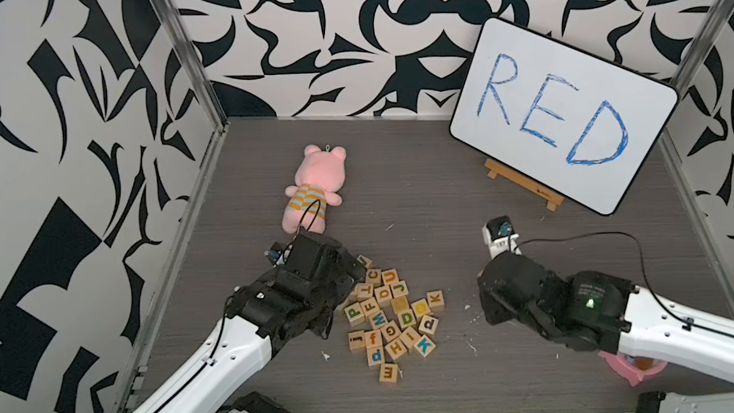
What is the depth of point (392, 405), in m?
0.804
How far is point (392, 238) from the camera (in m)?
1.015
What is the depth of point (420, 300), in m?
0.892
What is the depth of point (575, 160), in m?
0.987
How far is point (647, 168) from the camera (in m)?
0.919
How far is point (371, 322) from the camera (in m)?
0.865
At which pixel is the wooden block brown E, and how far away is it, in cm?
(388, 372), 80.9 cm
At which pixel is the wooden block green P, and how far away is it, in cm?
(354, 313), 87.4 cm
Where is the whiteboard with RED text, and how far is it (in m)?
(582, 125), 0.951 m
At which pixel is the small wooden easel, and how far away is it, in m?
(554, 198), 1.019 m
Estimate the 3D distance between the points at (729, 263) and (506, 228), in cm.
68.7
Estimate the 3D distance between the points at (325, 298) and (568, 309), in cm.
34.5
